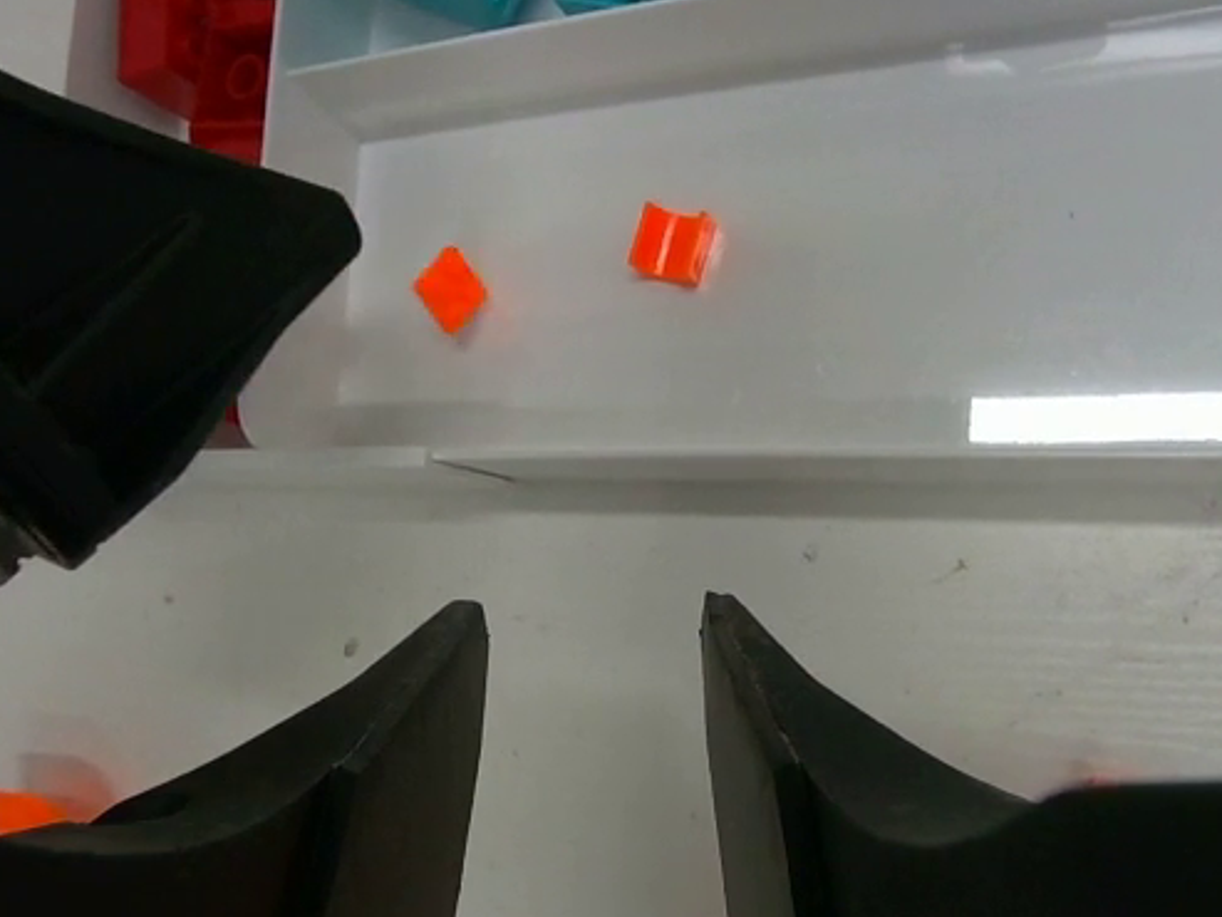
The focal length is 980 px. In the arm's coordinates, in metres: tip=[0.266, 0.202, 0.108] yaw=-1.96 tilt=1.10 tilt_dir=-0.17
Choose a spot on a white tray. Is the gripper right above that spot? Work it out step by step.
White tray: pixel (1076, 194)
Going straight down, the gripper lands at: (752, 637)
Error right in the image ≈ 0.076 m
Error up in the image ≈ 0.091 m
Image right, in the arm's axes = (cos(yaw), sin(yaw)) = (cos(-1.96), sin(-1.96)) = (-0.379, -0.925)
Image up, in the arm's axes = (-sin(yaw), cos(yaw)) = (0.925, -0.379)
Move = error right × image right + error up × image up = 0.076 × (-0.379, -0.925) + 0.091 × (0.925, -0.379) = (0.055, -0.105) m
Goal = tip + move = (0.266, 0.202) + (0.055, -0.105) = (0.321, 0.097) m
Length of the move = √(0.055² + (-0.105)²) = 0.119 m
Lined up (within 0.02 m)? 0.119 ≥ 0.02, so no
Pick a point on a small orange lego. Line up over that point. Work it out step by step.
Small orange lego: pixel (675, 244)
Going straight down, the gripper lands at: (752, 637)
Error right in the image ≈ -0.011 m
Error up in the image ≈ 0.093 m
Image right, in the arm's axes = (cos(yaw), sin(yaw)) = (cos(-1.96), sin(-1.96)) = (-0.379, -0.925)
Image up, in the arm's axes = (-sin(yaw), cos(yaw)) = (0.925, -0.379)
Move = error right × image right + error up × image up = -0.011 × (-0.379, -0.925) + 0.093 × (0.925, -0.379) = (0.090, -0.025) m
Goal = tip + move = (0.266, 0.202) + (0.090, -0.025) = (0.356, 0.177) m
Length of the move = √(0.090² + (-0.025)²) = 0.093 m
Lined up to begin with (within 0.02 m)? 0.093 ≥ 0.02, so no
